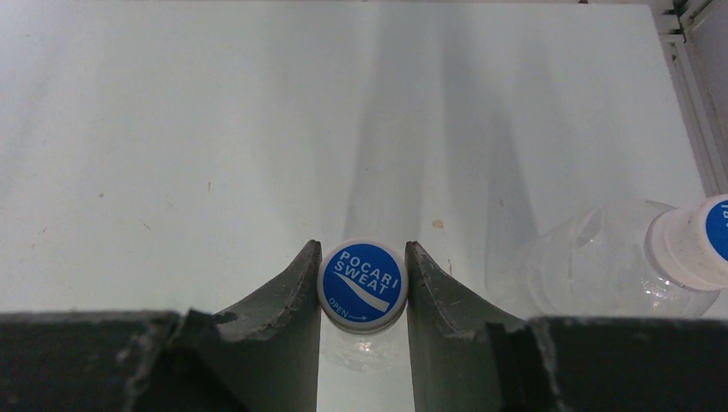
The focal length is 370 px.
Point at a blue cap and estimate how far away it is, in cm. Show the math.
Position in the image: (362, 272)
Endpoints: (363, 240), (363, 333)
Size in the image = 333 - 240 = 93 px
Physical size: about 2.8 cm
Depth = focal length * physical size / size in the image = 370 * 2.8 / 93 = 11.1 cm
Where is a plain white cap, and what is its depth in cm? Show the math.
Position in the image: (683, 253)
Endpoints: (686, 208), (686, 286)
Size in the image = 286 - 208 = 78 px
Physical size: about 2.9 cm
Depth = focal length * physical size / size in the image = 370 * 2.9 / 78 = 13.8 cm
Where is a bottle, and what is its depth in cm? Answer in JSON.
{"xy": [630, 261], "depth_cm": 15.2}
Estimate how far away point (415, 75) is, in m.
0.401
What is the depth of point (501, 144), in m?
0.371
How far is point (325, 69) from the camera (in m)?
0.404
